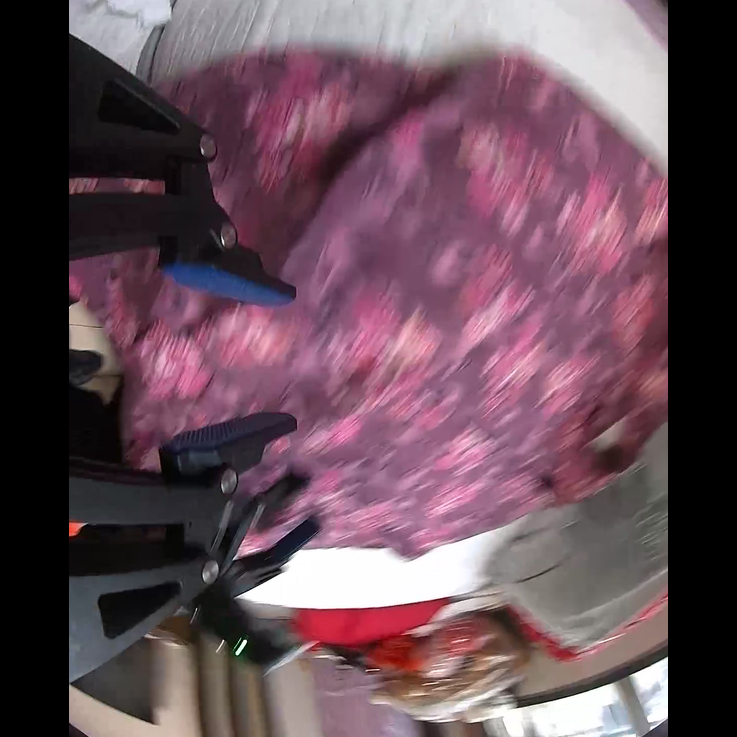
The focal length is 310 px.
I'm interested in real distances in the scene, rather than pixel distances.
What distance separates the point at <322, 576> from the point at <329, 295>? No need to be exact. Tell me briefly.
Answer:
Looks like 41 cm.
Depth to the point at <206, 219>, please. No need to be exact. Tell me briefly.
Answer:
The depth is 7 cm.
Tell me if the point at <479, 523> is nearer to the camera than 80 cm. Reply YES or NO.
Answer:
YES.
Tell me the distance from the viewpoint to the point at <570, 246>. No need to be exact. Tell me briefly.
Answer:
It's roughly 18 cm from the lens.
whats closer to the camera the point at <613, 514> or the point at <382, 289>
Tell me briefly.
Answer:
Looks like the point at <382, 289>.
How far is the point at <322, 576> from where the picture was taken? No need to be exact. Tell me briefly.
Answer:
Roughly 39 cm from the viewpoint.
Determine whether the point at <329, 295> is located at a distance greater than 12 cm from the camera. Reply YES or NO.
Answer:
YES.
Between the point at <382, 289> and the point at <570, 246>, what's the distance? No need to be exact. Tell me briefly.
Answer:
About 15 cm.
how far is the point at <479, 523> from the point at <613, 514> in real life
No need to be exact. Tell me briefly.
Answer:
Close to 19 cm.
